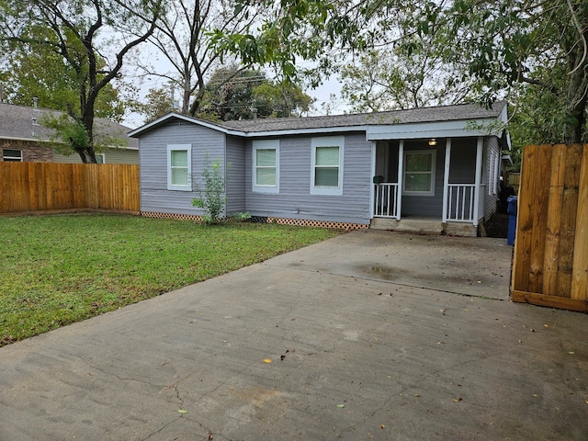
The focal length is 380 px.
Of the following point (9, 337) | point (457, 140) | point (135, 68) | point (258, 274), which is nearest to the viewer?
point (9, 337)

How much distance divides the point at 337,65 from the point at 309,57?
1.68 metres

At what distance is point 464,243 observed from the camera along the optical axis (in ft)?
28.1

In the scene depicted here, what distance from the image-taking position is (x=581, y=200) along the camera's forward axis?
13.2 feet

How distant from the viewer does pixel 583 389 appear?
104 inches

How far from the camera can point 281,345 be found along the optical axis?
3.32m

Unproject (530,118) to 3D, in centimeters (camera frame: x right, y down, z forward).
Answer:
(468, -201, 748)

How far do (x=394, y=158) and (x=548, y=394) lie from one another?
34.0 feet

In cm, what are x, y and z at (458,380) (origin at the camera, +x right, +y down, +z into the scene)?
(119, 116, 273)

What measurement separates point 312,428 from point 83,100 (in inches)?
766

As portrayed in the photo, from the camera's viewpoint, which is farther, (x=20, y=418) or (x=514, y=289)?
(x=514, y=289)

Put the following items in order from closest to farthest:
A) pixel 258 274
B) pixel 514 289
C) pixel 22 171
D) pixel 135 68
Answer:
pixel 514 289 → pixel 258 274 → pixel 22 171 → pixel 135 68

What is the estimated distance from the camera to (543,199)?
423 cm

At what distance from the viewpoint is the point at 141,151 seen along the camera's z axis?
1355 centimetres

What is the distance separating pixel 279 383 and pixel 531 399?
1.69 meters

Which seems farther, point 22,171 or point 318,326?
point 22,171

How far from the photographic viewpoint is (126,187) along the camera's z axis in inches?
566

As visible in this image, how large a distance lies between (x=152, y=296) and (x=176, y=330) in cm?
123

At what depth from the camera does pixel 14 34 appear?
1564cm

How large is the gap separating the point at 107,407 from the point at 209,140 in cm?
1052

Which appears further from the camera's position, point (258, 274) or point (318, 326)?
point (258, 274)

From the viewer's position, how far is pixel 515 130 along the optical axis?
10133 mm

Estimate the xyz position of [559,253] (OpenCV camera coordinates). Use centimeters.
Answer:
(296, 36, 421)
